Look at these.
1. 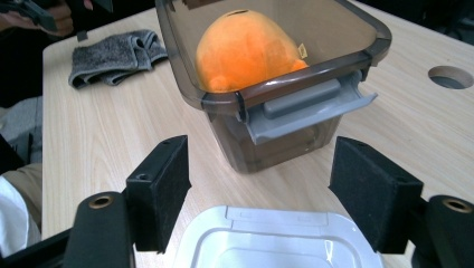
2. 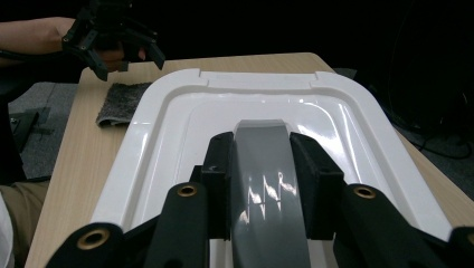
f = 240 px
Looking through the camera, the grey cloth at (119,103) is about 0.420 m away.
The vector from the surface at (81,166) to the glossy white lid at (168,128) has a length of 0.287 m.
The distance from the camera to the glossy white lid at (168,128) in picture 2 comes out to 0.151 m.
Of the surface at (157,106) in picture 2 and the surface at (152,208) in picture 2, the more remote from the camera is the surface at (157,106) in picture 2.
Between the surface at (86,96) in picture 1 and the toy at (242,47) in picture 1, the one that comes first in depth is the toy at (242,47) in picture 1.
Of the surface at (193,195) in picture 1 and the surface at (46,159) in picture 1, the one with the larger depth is the surface at (46,159) in picture 1.
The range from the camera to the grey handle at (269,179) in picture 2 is 0.082 m.
